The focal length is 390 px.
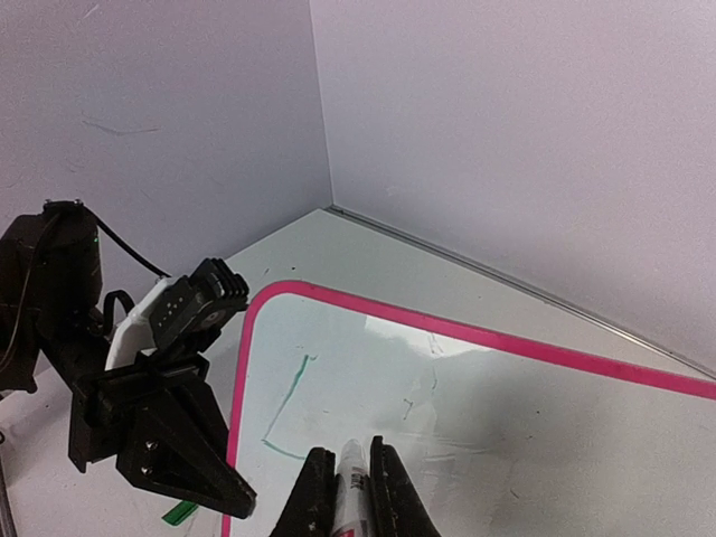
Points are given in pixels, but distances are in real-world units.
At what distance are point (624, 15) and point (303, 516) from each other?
1.603 ft

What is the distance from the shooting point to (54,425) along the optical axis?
37.5 centimetres

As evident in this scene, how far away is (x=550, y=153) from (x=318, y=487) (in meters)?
0.484

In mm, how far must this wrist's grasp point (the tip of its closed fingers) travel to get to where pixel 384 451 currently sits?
14

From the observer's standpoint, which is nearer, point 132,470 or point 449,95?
point 132,470

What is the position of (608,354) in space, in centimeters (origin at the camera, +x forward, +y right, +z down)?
(40.3, 32.4, 10.7)

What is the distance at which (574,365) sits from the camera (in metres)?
0.115

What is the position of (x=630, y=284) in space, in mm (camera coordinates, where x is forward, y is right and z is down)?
(420, 372, 21)

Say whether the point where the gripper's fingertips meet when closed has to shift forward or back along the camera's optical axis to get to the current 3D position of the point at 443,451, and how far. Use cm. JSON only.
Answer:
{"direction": "forward", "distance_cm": 4.0}

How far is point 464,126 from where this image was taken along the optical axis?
0.505m

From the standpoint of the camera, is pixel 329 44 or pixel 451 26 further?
pixel 329 44

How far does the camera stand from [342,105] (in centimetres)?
65.2

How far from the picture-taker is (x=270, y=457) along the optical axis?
168mm

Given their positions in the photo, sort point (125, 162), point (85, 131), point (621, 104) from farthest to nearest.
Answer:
point (125, 162) > point (85, 131) > point (621, 104)

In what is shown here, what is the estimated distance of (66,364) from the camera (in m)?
0.199

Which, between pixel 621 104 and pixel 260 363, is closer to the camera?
pixel 260 363

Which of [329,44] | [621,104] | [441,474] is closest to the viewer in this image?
[441,474]

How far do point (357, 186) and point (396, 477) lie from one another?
687mm

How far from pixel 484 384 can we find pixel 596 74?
16.05 inches

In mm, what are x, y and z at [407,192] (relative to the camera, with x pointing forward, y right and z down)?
(646, 98, -130)

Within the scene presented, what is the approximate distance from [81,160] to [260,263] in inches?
13.10

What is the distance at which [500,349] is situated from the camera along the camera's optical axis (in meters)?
0.127

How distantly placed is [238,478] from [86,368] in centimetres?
11.7

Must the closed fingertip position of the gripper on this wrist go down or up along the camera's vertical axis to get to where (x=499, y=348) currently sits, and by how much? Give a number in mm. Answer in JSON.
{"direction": "up", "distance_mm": 23}

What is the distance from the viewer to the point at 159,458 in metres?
0.180

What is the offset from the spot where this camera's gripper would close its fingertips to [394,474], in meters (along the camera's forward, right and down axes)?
(-0.020, 0.007, -0.007)

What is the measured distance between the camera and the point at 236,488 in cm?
17.1
